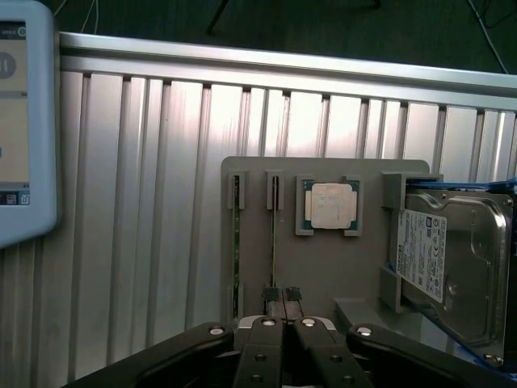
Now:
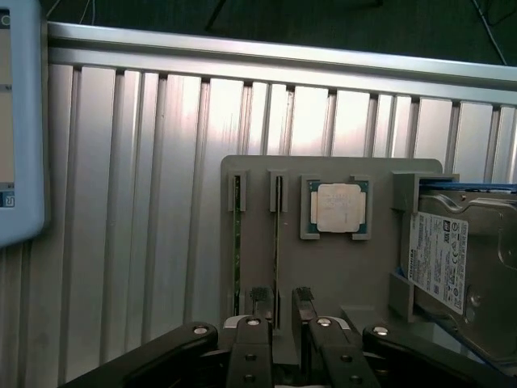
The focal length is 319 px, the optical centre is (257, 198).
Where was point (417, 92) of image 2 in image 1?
[405, 97]
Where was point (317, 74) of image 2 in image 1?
[312, 80]
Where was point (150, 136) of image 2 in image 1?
[155, 139]
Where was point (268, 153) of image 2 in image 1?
[266, 154]
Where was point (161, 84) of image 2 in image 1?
[165, 90]
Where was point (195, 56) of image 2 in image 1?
[197, 64]
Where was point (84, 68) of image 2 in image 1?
[93, 75]
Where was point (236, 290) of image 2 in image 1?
[235, 283]
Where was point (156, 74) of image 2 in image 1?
[160, 81]
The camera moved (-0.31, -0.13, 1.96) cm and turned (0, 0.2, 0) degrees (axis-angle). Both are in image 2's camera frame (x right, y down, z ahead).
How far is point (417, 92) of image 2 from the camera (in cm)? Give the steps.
Same point in image 1: (405, 97)
Lens distortion: small
Corrected for the turn = (405, 97) rotated by (0, -0.2, 0) degrees = (404, 97)
Shift in x = 404 - 417 = -13 px
Pixels from centre = 404 - 257 = 147 px
Depth = (focal length × move right - pixels from centre × move ahead) / shift = (319 × (-0.31) - 147 × 1.96) / (-13) = (-98.89 - 288.12) / (-13) = -387.01 / (-13) = 29.8 cm
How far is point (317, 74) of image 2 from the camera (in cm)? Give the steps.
Same point in image 1: (312, 80)
Lens distortion: small
Corrected for the turn = (312, 80) rotated by (0, -0.2, 0) degrees = (311, 80)
Shift in x = 311 - 317 = -6 px, too small to triangulate
Estimated depth ≈ 29.9 cm
